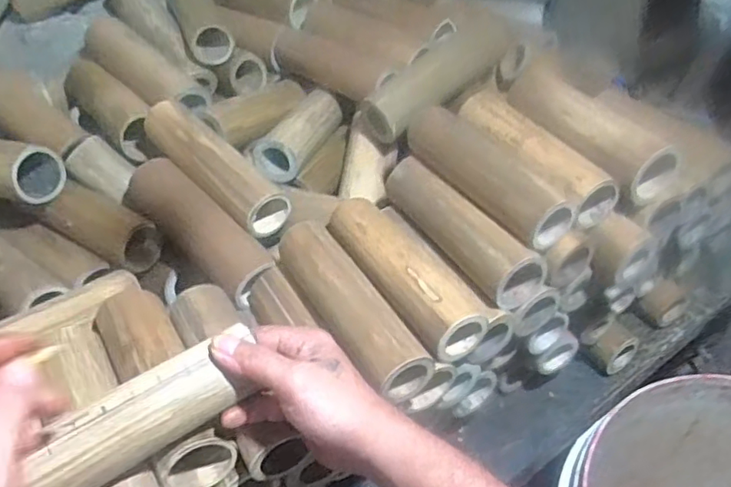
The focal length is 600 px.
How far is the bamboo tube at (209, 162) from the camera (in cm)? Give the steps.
Edge pixels: (150, 107), (283, 227)
Physical size: about 17.6 cm
Apparent size = sqrt((283 - 150)^2 + (227 - 107)^2) = 179 px
Depth = focal length * physical size / apparent size = 600 * 17.6 / 179 = 59.0 cm
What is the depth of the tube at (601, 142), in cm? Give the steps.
Edge pixels: (524, 70), (665, 187)
Physical size: about 17.3 cm
Apparent size = sqrt((665 - 524)^2 + (187 - 70)^2) = 183 px
Depth = focal length * physical size / apparent size = 600 * 17.3 / 183 = 56.7 cm
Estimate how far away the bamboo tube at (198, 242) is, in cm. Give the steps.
Edge pixels: (136, 168), (255, 279)
Physical size: about 15.6 cm
Apparent size = sqrt((255 - 136)^2 + (279 - 168)^2) = 163 px
Depth = focal length * physical size / apparent size = 600 * 15.6 / 163 = 57.4 cm
